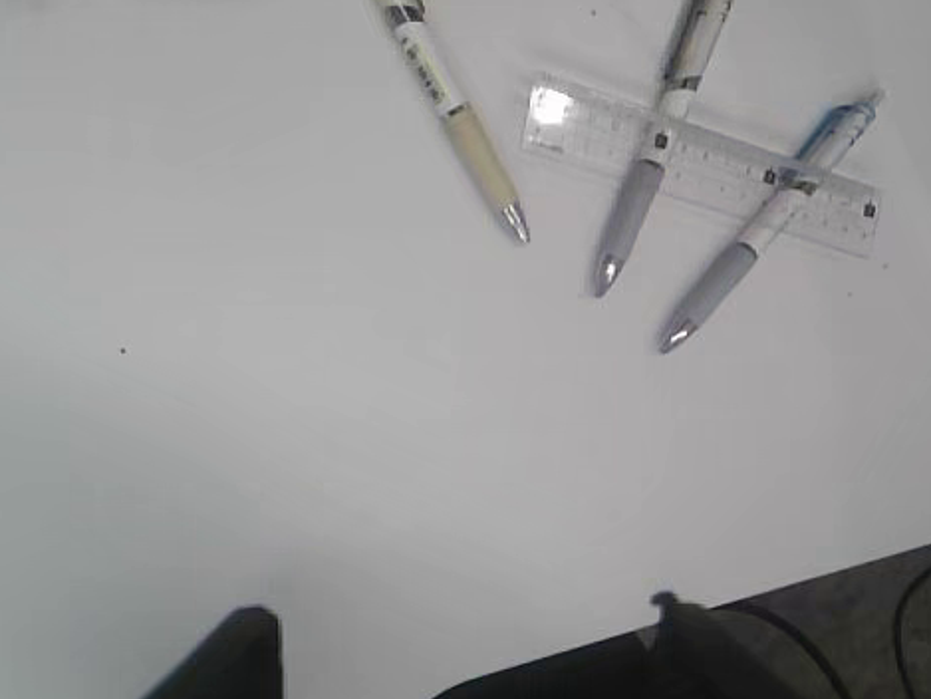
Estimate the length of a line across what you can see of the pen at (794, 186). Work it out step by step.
True size ≈ 13.6 cm
Edge pixels: (661, 345), (868, 98)
Apparent size = √((868 − 661)² + (345 − 98)²) = 322 px
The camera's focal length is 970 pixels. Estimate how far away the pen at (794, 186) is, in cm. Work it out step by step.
Distance from the camera = focal length × true size ÷ apparent size = 970 × 13.6 ÷ 322 = 41.0 cm
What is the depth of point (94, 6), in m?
0.323
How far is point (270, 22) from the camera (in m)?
0.341
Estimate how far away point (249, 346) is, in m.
0.344
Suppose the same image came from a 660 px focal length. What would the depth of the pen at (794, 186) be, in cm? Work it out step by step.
Distance from the camera = focal length × true size ÷ apparent size = 660 × 13.6 ÷ 322 = 27.9 cm
